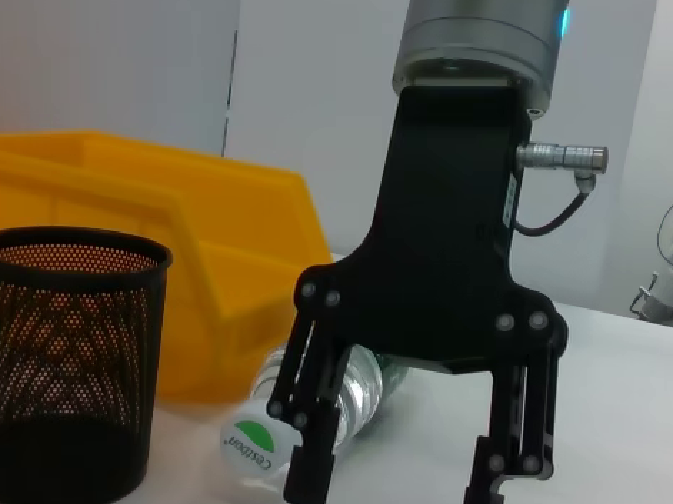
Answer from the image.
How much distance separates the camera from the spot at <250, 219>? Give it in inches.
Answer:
About 22.9 inches.
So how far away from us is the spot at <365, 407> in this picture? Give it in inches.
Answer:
17.5 inches from the camera.
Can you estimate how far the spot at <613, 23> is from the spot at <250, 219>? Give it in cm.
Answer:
Straight line: 41.1 centimeters.
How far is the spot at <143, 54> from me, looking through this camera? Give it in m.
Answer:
It's about 0.746 meters away.
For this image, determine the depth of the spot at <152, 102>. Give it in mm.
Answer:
Depth: 774 millimeters.
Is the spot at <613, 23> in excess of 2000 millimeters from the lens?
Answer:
no
